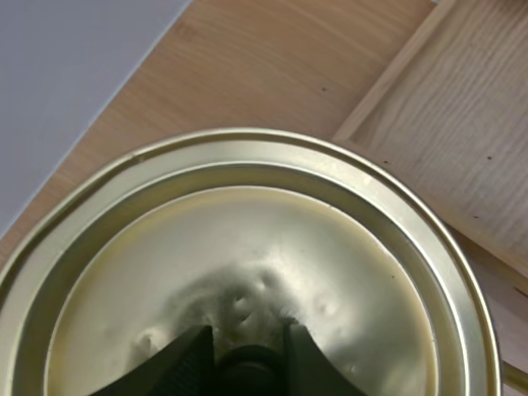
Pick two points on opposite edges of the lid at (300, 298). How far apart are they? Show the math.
Actual span ≈ 15.9 cm
Opposite edges: (2, 273), (489, 315)
Span in the image = √((489 - 2)² + (315 - 273)²) = 489 px
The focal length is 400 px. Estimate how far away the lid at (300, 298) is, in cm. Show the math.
Depth = focal length · actual span / span in the image = 400 · 15.9 / 489 = 13.0 cm
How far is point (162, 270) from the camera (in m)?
0.14
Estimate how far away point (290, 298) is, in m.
0.14
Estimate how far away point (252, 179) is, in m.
0.14
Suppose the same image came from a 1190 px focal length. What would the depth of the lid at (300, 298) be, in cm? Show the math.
Depth = focal length · actual span / span in the image = 1190 · 15.9 / 489 = 38.7 cm
